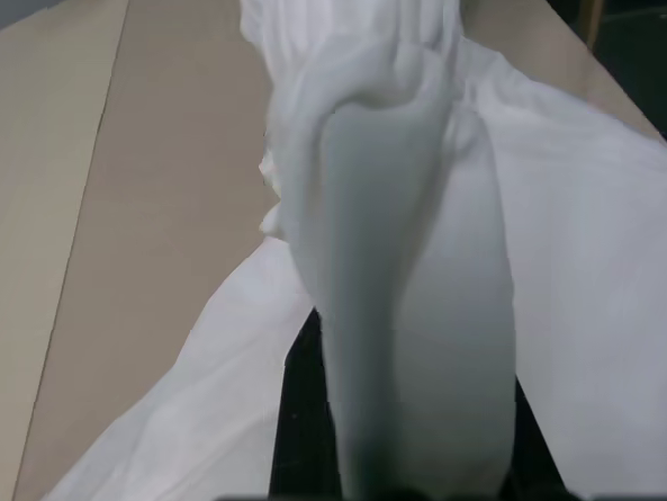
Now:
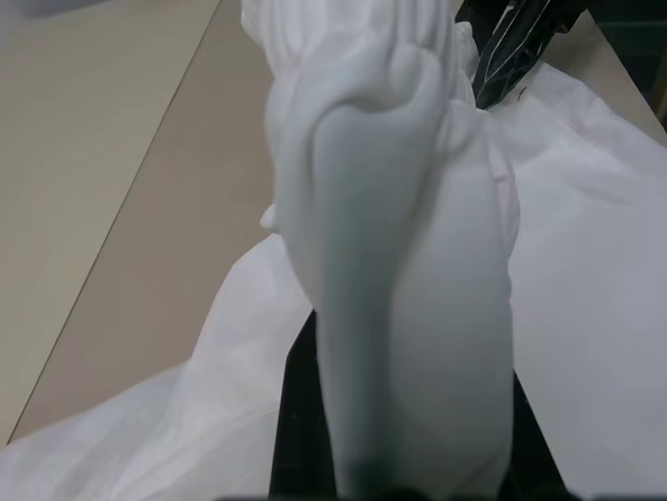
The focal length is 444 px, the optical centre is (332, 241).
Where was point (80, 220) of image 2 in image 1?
[28, 276]
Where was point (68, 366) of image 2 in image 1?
[49, 436]
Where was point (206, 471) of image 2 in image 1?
out of view
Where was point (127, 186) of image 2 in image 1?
[71, 229]
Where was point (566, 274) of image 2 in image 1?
[535, 233]
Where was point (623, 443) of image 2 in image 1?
[621, 394]
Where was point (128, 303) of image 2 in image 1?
[99, 355]
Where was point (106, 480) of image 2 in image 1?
out of view
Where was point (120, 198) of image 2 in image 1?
[67, 244]
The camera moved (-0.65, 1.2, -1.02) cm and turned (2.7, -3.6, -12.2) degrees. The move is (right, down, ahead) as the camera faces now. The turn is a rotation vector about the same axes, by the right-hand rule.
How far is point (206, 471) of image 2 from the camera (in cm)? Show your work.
Same point in image 1: out of view, so can't triangulate
Depth ≈ 16.4 cm
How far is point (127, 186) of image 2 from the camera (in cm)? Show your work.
Same point in image 1: (71, 229)
Lens distortion: small
With the camera's turn undone = (71, 229) rotated by (-2.7, 3.6, 12.2) degrees = (114, 200)
Shift in y = 200 - 186 = 14 px
Pixels from centre = 200 - 241 = -41 px
Depth = (focal length * move down - pixels from centre * move ahead) / shift = (444 * 1.2 - (-41) * (-1.02)) / 14 = (532.8 - 41.82) / 14 = 490.98 / 14 = 35.1 cm
